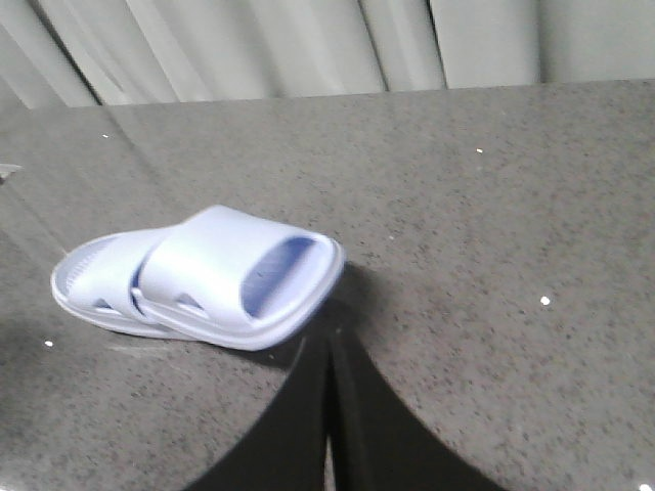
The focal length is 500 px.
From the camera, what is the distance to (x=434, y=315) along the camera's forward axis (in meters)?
0.34

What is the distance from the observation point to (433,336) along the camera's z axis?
0.33 meters

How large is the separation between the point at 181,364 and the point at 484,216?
258 millimetres

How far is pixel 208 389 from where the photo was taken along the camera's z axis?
0.36 meters

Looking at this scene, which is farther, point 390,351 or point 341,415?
point 390,351

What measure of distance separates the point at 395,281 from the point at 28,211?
0.56 m

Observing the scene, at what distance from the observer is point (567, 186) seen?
15.08 inches

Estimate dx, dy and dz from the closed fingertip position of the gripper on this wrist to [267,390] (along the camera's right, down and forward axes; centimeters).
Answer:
(-4.4, 7.3, 22.1)

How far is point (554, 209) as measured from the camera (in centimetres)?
37.0

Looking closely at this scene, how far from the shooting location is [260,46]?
2.111ft

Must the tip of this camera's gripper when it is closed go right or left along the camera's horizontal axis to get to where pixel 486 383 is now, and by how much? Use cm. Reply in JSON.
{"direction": "right", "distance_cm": 8.9}

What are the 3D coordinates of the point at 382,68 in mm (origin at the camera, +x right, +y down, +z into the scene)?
(58, -190, 572)

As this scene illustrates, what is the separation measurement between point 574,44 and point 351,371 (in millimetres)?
471

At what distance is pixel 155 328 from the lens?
397mm

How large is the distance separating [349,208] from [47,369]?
0.29 meters

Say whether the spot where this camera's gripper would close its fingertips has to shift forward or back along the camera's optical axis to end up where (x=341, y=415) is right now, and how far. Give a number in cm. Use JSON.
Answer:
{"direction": "back", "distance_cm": 3.4}

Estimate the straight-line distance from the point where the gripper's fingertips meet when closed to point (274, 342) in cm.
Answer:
17.9

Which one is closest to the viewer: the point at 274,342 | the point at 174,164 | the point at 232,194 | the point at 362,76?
the point at 274,342

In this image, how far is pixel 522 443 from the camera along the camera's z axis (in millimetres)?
261

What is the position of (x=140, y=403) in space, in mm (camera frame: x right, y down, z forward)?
(-139, 123, 369)

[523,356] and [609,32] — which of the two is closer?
[523,356]

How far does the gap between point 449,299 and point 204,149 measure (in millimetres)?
416

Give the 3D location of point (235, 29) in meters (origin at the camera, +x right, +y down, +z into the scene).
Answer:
(-0.121, -0.260, 0.636)

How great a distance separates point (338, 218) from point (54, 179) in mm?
511

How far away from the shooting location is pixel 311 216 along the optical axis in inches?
18.26

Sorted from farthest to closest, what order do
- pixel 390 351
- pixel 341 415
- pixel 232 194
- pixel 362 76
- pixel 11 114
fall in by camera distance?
pixel 11 114, pixel 362 76, pixel 232 194, pixel 390 351, pixel 341 415
